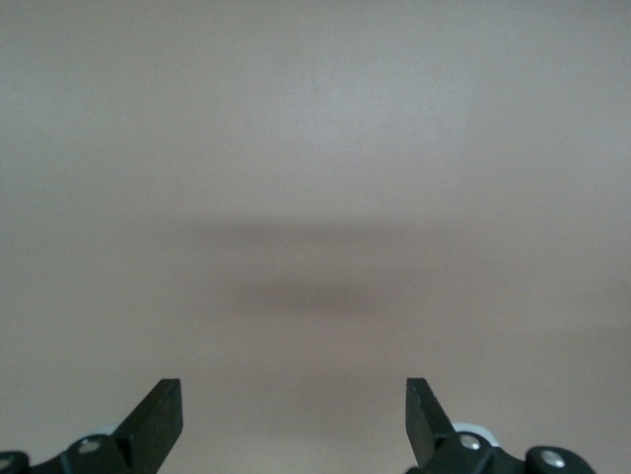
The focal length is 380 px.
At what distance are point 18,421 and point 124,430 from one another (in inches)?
25.35

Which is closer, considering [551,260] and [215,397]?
[551,260]

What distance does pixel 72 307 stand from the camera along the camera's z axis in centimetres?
53.8

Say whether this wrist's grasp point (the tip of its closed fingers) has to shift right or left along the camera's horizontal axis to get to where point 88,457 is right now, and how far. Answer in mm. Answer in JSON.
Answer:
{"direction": "left", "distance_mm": 50}

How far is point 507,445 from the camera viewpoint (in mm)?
565

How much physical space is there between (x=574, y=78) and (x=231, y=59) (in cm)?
42.2

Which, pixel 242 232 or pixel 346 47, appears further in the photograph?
pixel 242 232

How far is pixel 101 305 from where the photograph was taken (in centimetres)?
53.7

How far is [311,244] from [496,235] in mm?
246

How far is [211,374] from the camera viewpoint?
21.80 inches

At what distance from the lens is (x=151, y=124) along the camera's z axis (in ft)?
1.597

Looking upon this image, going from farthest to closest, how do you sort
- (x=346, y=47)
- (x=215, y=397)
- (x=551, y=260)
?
(x=215, y=397) → (x=551, y=260) → (x=346, y=47)

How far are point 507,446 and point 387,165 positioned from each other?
45.4 centimetres

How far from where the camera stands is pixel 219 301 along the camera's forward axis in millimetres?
531

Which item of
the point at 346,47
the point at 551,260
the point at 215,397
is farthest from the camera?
the point at 215,397

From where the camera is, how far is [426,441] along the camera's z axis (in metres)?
0.121

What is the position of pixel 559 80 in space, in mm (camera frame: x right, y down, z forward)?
(296, -197, 465)

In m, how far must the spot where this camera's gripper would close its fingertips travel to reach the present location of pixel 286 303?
0.368

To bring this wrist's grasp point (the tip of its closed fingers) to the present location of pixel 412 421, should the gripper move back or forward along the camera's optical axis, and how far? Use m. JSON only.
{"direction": "back", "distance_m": 0.023}

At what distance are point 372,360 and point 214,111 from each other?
39.9 cm

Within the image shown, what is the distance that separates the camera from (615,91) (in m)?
0.466

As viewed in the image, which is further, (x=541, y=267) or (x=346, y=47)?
(x=541, y=267)

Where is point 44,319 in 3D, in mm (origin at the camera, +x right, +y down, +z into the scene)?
(-392, 112, 543)

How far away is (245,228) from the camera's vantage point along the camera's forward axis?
20.09 inches

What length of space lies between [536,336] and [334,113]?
0.413m

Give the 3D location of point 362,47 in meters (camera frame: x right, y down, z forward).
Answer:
(0.053, -0.235, 0.463)

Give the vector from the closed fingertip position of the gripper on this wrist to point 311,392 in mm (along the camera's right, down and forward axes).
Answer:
(-1, 158, 392)
